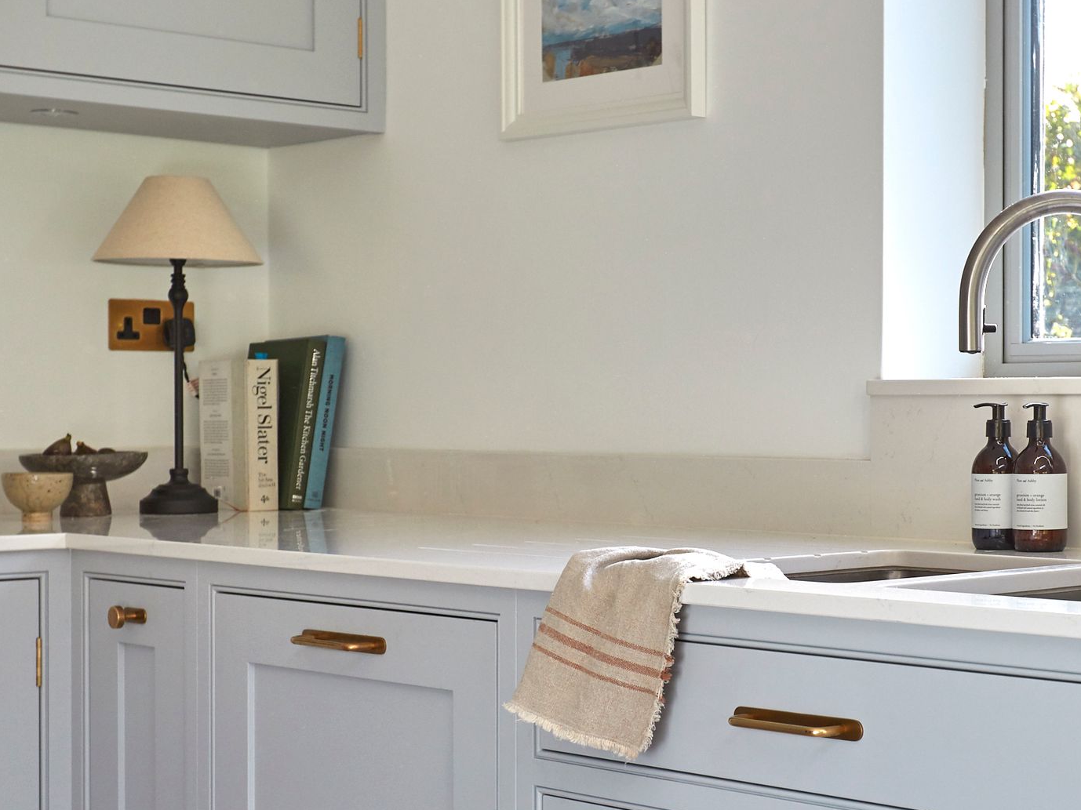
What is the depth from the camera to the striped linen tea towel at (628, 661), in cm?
189.6
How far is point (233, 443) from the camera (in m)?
3.234
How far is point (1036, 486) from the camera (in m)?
2.283
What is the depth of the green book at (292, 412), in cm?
328.9
